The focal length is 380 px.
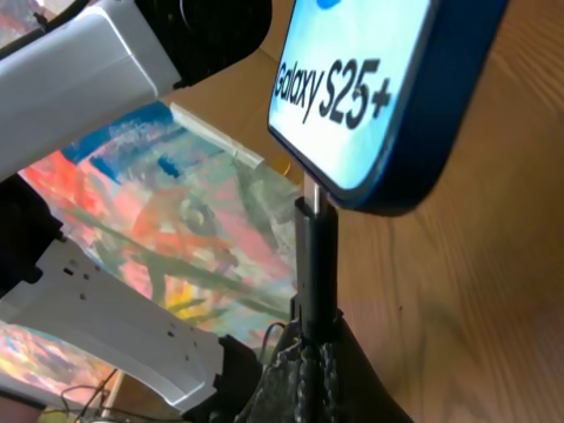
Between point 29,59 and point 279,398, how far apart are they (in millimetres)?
214

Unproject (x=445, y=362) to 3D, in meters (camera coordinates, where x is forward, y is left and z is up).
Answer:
(0.354, -0.156, -0.144)

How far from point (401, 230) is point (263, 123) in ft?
1.459

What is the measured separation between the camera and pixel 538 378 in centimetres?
27.8

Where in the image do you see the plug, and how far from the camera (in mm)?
(311, 264), 80 mm

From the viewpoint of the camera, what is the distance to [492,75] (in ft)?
1.626

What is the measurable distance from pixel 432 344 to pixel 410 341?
1.18 inches

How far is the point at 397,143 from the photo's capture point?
0.138 feet

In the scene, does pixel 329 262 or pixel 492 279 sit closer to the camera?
pixel 329 262

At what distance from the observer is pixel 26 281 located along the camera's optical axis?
0.948 ft

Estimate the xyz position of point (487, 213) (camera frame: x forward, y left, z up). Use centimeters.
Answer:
(39.6, -22.1, -0.2)

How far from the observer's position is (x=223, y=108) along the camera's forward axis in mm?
822

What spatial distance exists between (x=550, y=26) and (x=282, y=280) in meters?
0.902

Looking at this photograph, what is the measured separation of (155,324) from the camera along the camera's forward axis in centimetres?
35.1

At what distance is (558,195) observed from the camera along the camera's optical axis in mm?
334

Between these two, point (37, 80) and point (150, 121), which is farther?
point (150, 121)

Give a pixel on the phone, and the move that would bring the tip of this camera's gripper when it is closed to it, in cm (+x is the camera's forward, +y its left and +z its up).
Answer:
(380,95), offset (-4.9, -0.6, 4.9)

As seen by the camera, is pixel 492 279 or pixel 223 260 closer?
pixel 492 279

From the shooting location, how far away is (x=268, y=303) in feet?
4.046
